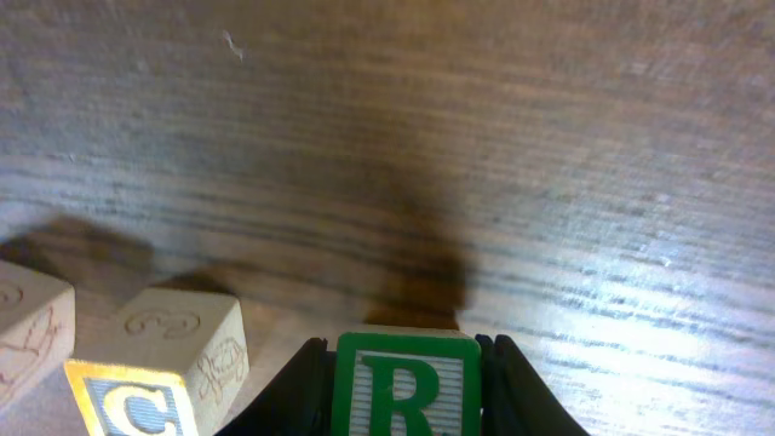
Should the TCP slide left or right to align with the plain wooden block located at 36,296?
Left.
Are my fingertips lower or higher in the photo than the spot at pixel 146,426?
Higher.
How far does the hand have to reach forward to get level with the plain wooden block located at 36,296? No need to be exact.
20 millimetres.
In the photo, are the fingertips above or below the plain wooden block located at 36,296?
Below.
